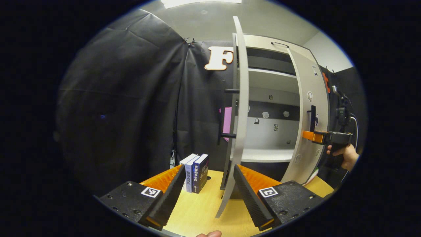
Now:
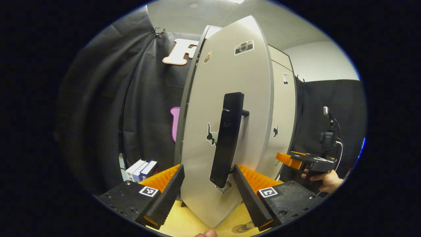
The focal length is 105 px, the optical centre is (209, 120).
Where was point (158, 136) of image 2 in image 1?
[209, 133]
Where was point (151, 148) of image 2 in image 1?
[201, 145]
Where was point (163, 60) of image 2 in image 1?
[205, 67]
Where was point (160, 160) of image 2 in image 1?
[209, 155]
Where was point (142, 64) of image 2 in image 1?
[187, 72]
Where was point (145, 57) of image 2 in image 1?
[187, 66]
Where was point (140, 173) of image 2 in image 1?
[194, 163]
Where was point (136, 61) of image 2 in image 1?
[181, 69]
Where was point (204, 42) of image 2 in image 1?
[238, 49]
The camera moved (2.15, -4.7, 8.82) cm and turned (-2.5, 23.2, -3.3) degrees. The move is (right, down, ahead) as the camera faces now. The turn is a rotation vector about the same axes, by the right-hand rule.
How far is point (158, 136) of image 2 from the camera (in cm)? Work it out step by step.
In image 1: (209, 133)
Lens distortion: too large to triangulate
Estimated depth ≈ 59.5 cm
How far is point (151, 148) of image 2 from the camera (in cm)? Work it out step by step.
In image 1: (201, 145)
Lens distortion: too large to triangulate
Estimated depth ≈ 59.0 cm
